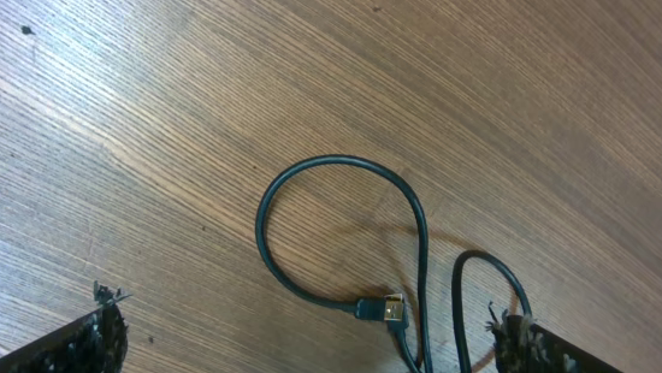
- the spot at (141,5) distance from viewpoint: 22.1 cm.
- farther object (the spot at (75,112) | the spot at (642,183)): The spot at (642,183).
- deeper of the spot at (543,213) and the spot at (285,325): The spot at (543,213).
